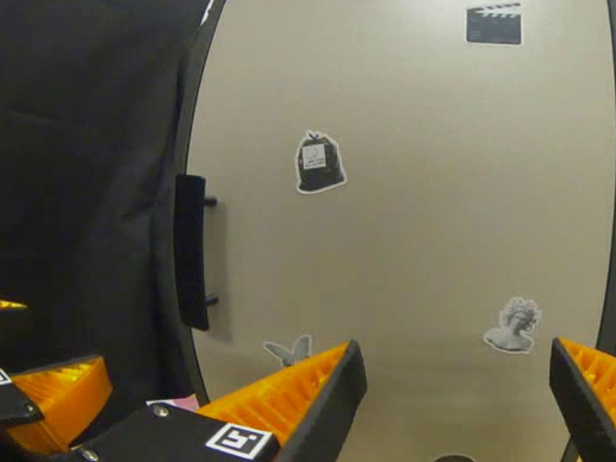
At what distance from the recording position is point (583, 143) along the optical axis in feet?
0.667

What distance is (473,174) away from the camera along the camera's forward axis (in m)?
0.241

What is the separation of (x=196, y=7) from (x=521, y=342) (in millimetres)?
1502

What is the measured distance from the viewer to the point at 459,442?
273 millimetres

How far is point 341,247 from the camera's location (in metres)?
0.289

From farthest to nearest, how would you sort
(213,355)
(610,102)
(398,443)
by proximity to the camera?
(213,355) → (398,443) → (610,102)

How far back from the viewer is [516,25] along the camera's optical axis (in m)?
0.214

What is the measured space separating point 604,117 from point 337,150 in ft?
0.664

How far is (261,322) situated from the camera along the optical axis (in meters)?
0.330

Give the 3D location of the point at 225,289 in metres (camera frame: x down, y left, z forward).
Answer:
(0.061, 0.078, 0.342)

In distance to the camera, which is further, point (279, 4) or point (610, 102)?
point (279, 4)

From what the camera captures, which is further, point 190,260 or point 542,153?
point 190,260

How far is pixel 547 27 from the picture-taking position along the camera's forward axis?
0.203 metres

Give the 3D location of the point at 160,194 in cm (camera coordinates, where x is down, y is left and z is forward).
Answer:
(-9.5, 42.8, 102.6)

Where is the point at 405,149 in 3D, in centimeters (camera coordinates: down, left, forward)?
(-6.6, -6.9, 26.1)

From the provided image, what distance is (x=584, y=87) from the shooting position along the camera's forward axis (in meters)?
0.197

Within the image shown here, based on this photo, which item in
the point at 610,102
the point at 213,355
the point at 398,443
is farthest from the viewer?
the point at 213,355

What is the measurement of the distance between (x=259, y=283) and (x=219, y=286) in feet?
0.146

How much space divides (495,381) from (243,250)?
235 millimetres

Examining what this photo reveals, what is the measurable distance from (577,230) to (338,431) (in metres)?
0.214

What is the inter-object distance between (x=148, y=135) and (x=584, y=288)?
3.590 feet

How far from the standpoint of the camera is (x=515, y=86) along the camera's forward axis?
0.724 ft
